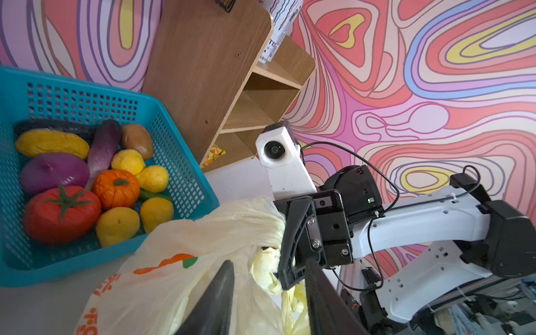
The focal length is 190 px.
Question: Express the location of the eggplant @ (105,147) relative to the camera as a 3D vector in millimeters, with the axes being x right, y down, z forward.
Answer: (-333, -33, 378)

